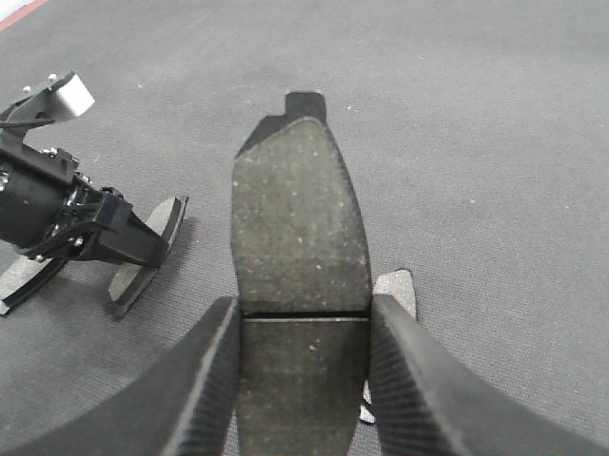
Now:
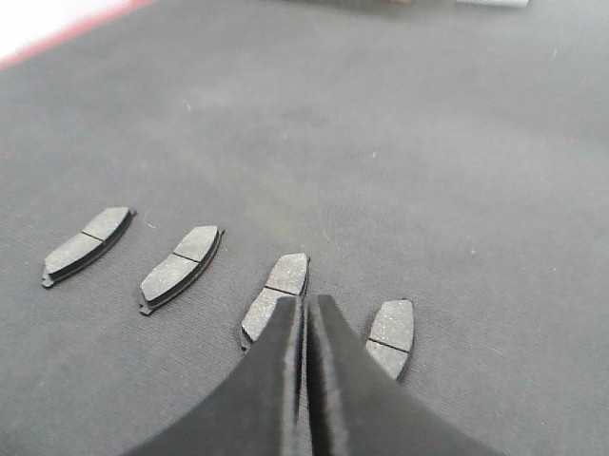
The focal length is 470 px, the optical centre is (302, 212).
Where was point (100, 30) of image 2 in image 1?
[37, 16]
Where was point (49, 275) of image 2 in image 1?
[3, 302]
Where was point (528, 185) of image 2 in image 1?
[525, 115]
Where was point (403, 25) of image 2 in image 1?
out of view
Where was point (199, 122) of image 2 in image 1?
[153, 100]
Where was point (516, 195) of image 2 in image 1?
[513, 129]
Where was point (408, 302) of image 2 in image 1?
[406, 272]
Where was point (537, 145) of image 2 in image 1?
[529, 68]
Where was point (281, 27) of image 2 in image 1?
out of view
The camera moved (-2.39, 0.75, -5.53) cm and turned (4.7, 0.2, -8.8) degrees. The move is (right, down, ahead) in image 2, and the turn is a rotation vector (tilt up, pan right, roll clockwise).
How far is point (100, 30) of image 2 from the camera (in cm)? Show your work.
Same point in image 1: (37, 16)
Lens distortion: small
Without the rotation = (37, 16) rotated by (-4.7, -0.2, 8.8) degrees = (73, 23)
Parallax in x = 73 − 100 = -27 px
Pixels from centre = 73 − 302 = -229 px
Depth = (focal length × move right − pixels from centre × move ahead) ÷ parallax = (470 × (-2.39) − (-229) × (-5.53)) ÷ (-27) = (-1123.3 − 1266.37) ÷ (-27) = -2389.67 ÷ (-27) = 88.5 cm
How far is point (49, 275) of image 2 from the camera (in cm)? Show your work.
Same point in image 1: (3, 302)
Lens distortion: small
Without the rotation = (3, 302) rotated by (-4.7, -0.2, 8.8) degrees = (-17, 295)
Parallax in x = -17 − 49 = -66 px
Pixels from centre = -17 − 302 = -319 px
Depth = (focal length × move right − pixels from centre × move ahead) ÷ parallax = (470 × (-2.39) − (-319) × (-5.53)) ÷ (-66) = (-1123.3 − 1764.07) ÷ (-66) = -2887.37 ÷ (-66) = 43.7 cm
